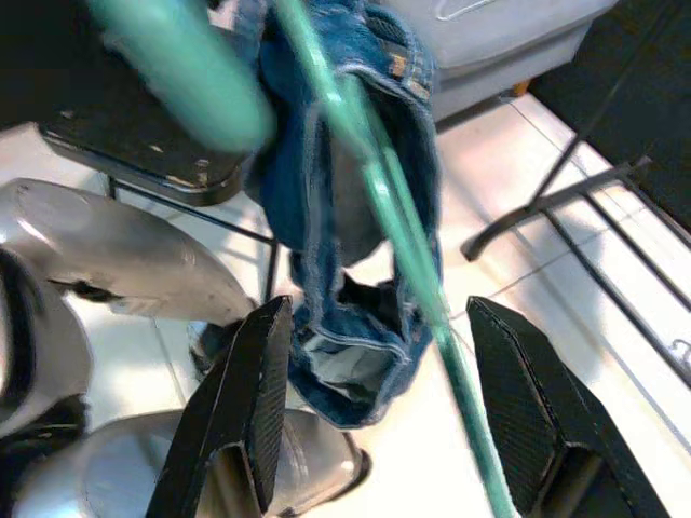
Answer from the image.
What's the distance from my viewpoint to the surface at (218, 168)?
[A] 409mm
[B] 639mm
B
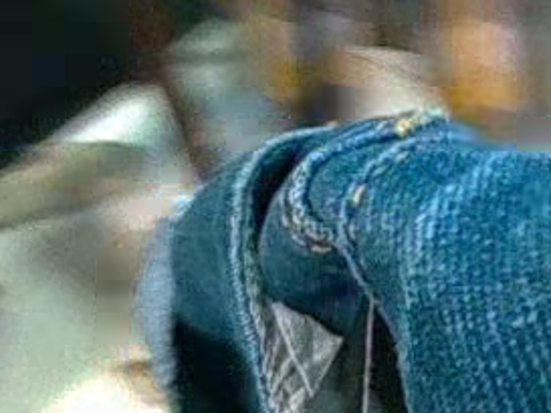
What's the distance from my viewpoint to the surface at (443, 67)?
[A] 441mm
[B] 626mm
B
